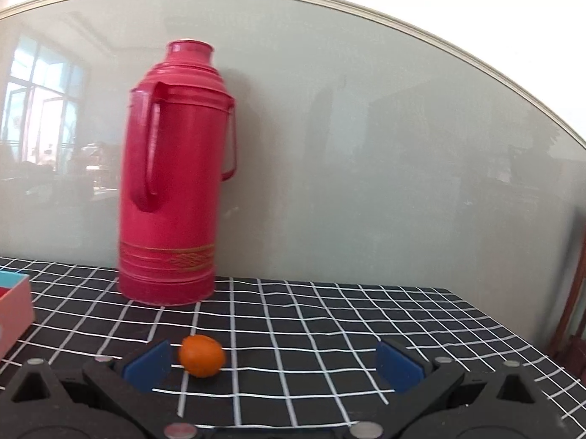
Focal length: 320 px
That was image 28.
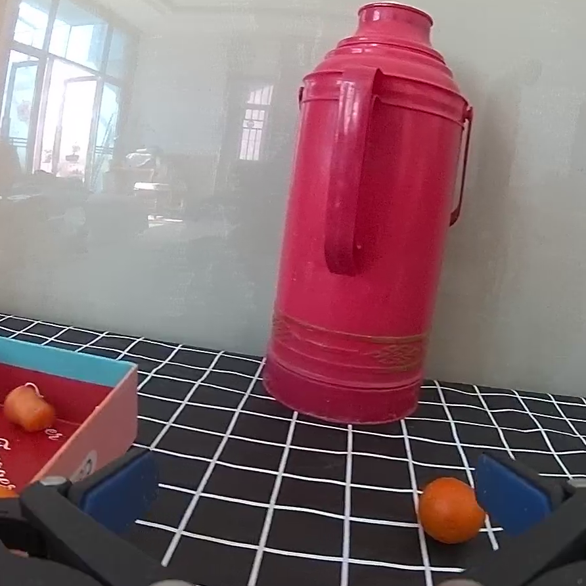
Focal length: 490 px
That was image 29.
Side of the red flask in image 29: right.
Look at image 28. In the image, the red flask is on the left.
